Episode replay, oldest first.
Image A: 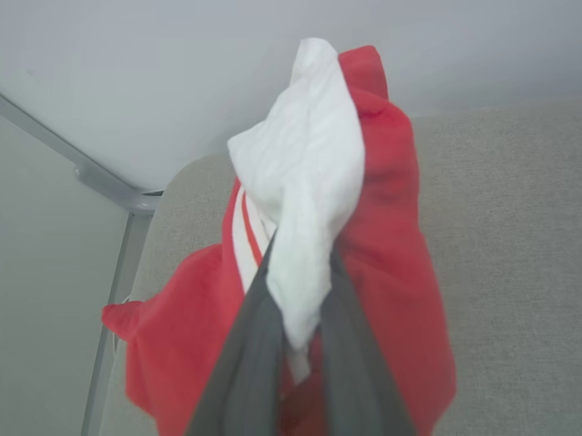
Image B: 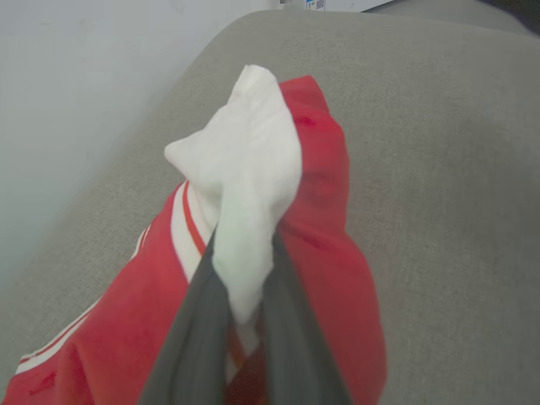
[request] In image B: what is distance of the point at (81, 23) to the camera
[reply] Roughly 36.4 centimeters
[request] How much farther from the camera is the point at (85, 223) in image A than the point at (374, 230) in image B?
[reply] 42.7 centimeters
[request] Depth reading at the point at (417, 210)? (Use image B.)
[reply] Roughly 23.6 centimeters
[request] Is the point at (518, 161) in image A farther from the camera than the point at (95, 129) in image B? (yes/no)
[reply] No
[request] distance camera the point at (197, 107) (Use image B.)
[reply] Roughly 34.3 centimeters
